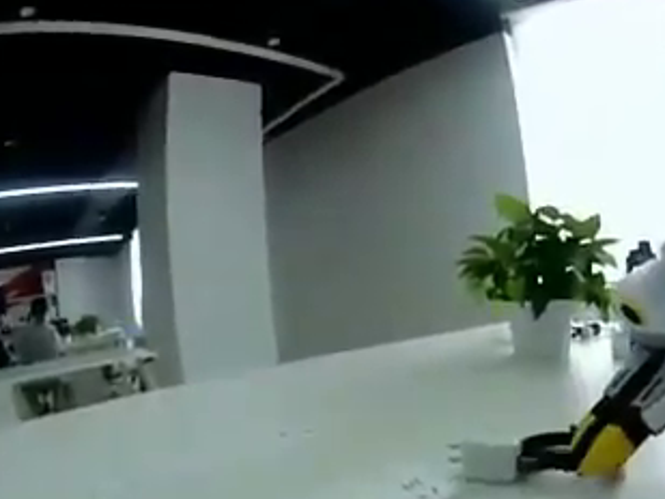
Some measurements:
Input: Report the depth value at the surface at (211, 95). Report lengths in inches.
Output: 120.0 in.
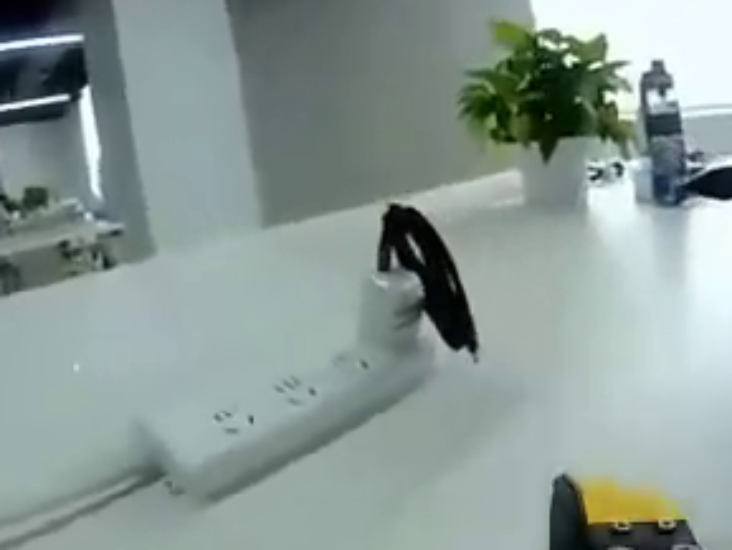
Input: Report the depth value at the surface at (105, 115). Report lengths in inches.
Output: 108.7 in.
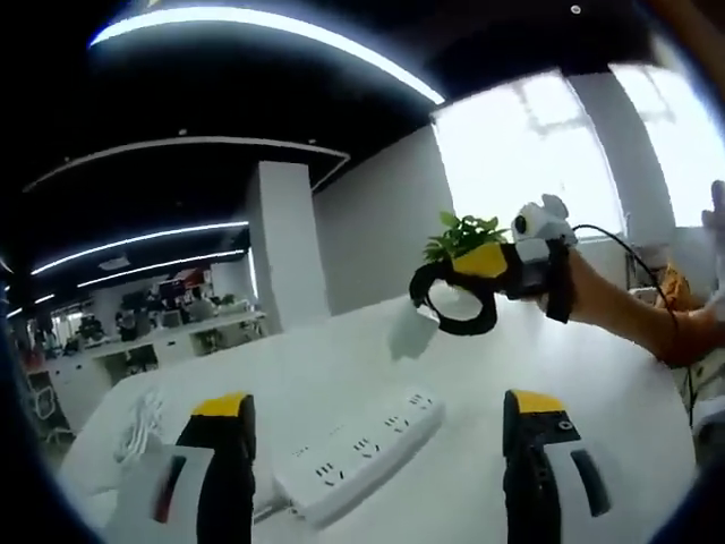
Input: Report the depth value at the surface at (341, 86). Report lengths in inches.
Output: 68.7 in.
